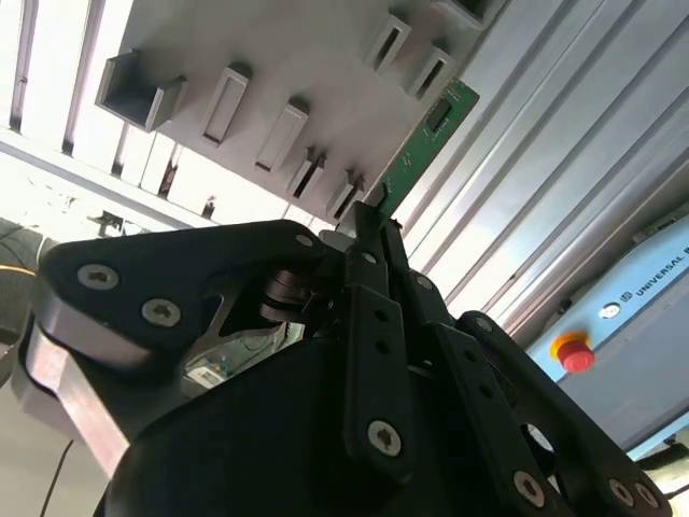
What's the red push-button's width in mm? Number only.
34
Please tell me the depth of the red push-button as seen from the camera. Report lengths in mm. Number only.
379
